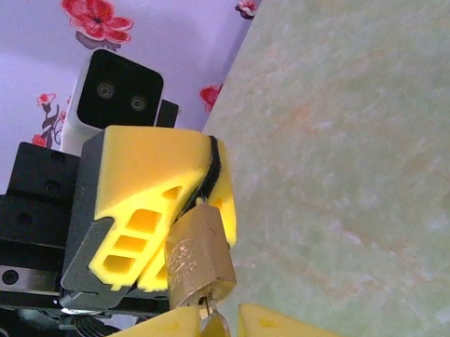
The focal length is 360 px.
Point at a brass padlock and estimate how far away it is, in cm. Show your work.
Pixel: (200, 268)
Endpoints: (195, 206), (204, 309)
Span in the image = sqrt((204 - 195)^2 + (309 - 206)^2) = 103 px
Actual span: about 2.9 cm
Distance from the camera = focal length * actual span / span in the image = 360 * 2.9 / 103 = 10.1 cm
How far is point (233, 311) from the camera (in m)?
0.366
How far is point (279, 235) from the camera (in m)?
0.346
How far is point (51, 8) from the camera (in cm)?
57.9
